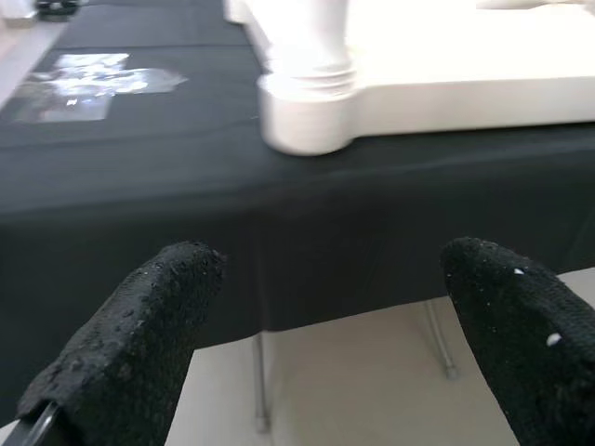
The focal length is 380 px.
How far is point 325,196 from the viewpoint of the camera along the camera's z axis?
0.19 m

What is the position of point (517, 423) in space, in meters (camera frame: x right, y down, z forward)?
(0.040, 0.037, 0.069)

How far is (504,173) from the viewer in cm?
21.7

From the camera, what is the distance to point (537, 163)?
0.735ft

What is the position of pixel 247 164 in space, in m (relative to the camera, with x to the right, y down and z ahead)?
(-0.029, -0.032, 0.204)

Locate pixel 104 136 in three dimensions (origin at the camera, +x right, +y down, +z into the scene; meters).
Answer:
(-0.117, -0.052, 0.222)

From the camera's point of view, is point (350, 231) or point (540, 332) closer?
point (540, 332)

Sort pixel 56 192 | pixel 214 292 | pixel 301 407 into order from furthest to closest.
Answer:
1. pixel 301 407
2. pixel 56 192
3. pixel 214 292

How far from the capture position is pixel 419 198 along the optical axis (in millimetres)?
207

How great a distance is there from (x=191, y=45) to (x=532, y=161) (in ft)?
1.03

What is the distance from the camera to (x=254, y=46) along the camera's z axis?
0.37 m

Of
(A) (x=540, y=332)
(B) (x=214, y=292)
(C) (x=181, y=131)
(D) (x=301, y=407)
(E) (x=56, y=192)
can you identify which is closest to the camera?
(A) (x=540, y=332)

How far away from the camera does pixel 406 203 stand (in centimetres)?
20.6

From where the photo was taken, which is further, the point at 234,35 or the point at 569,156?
the point at 234,35

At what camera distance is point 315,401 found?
0.82 metres

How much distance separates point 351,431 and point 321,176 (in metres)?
0.75

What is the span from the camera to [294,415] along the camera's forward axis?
2.631ft

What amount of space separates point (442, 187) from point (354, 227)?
0.05 metres

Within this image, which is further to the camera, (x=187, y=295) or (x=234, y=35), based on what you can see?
(x=234, y=35)

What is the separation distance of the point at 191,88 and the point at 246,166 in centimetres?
11.8

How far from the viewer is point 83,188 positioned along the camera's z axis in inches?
7.18

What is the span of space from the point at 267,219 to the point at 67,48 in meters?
0.29

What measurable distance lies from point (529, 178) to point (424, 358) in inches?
30.93
